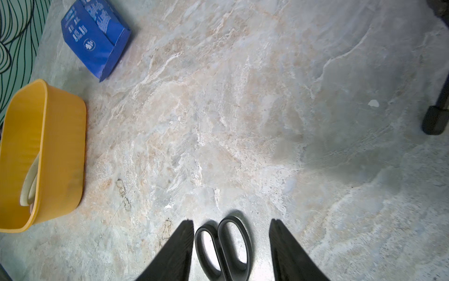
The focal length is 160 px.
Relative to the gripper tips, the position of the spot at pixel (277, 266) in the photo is lower.
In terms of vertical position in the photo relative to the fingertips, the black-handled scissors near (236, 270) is further down.
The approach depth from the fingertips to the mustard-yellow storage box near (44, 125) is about 0.173 m.
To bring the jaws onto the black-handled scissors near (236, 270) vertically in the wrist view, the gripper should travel 0.118 m down.
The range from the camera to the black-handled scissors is 0.180 m.
